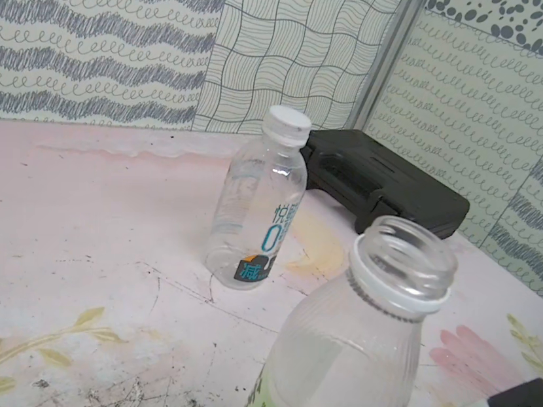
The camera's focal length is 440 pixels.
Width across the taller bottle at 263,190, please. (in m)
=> 0.070 m
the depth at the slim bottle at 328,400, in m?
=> 0.187 m
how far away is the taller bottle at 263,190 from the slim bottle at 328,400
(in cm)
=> 22.8 cm
